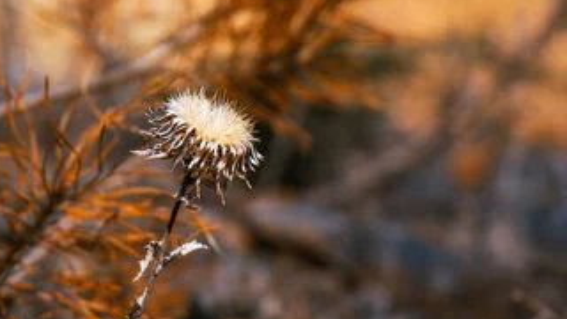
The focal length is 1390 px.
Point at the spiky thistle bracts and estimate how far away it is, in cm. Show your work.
Location: (204, 139)
Endpoints: (149, 112), (259, 163)
Size in pixels = sqrt((259 - 149)^2 + (163 - 112)^2) = 121 px
Actual size: about 3.0 cm
Distance = focal length * actual size / size in pixels = 1390 * 3.0 / 121 = 34.5 cm
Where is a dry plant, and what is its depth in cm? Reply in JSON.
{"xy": [202, 160], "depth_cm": 34.2}
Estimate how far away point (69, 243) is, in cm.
45.2
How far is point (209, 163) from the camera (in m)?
0.343
